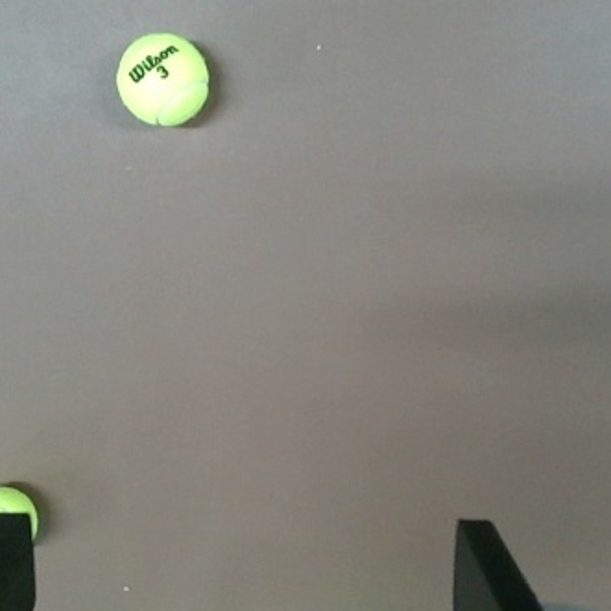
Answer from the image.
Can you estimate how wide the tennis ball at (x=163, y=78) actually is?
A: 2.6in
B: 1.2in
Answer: A: 2.6in
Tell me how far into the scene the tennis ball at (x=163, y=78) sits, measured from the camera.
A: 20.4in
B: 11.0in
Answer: A: 20.4in
